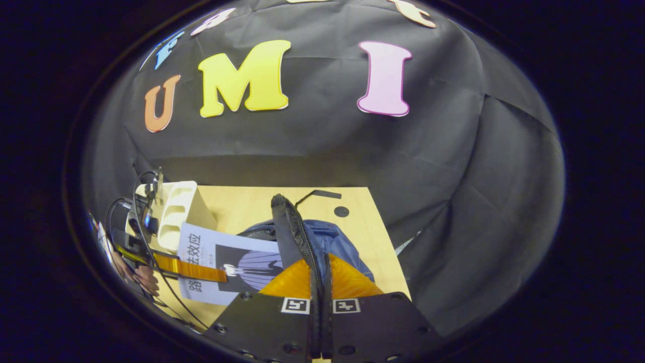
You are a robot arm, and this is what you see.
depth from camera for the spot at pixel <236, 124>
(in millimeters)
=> Around 482 millimeters.
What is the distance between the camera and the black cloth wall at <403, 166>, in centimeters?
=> Around 56.7 centimeters.
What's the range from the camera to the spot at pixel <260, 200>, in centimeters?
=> Around 63.0 centimeters.
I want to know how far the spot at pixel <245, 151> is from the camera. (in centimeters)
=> Around 54.4 centimeters.
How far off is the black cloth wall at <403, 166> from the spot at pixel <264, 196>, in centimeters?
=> Around 56.3 centimeters.
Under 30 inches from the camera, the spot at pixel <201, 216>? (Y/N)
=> Y.
